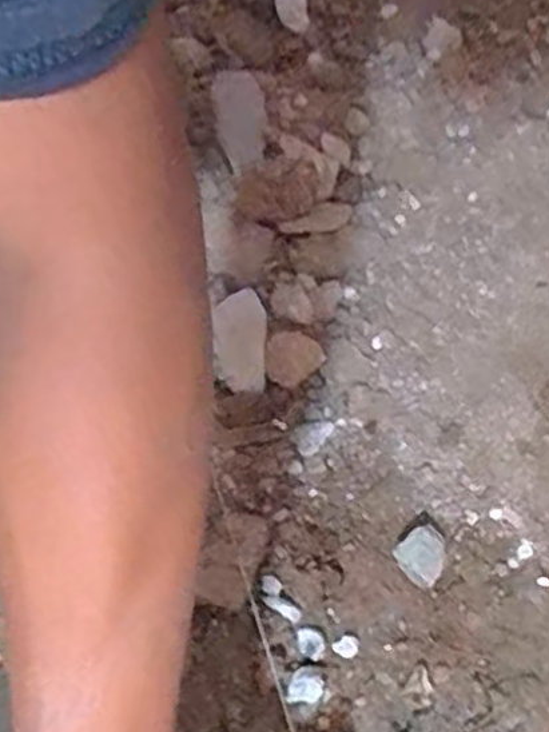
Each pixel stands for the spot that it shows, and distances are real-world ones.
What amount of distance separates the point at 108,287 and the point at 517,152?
1.288 ft

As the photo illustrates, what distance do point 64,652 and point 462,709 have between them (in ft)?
0.78

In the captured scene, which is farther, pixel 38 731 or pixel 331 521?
pixel 331 521

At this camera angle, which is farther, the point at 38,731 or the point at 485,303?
the point at 485,303

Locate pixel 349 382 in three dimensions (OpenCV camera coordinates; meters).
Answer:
(0.047, 0.012, 0.532)

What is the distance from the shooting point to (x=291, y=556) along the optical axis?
481 mm

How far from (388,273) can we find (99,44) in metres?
0.36

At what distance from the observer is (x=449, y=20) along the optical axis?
2.201 ft

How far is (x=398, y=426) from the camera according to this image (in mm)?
510

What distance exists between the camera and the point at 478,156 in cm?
57.3

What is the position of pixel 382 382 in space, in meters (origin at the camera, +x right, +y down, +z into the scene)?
(0.067, 0.011, 0.525)

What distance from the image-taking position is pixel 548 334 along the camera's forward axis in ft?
1.71

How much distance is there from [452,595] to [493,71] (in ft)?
1.20

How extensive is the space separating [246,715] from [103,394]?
0.852ft

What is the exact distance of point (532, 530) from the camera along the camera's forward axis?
1.530ft

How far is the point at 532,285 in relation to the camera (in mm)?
535

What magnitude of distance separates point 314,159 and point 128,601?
40.6 centimetres

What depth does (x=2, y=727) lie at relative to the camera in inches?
17.90

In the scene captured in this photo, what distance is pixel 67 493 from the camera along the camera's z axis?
260mm

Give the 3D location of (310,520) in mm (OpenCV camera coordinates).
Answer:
(21, 91, 495)
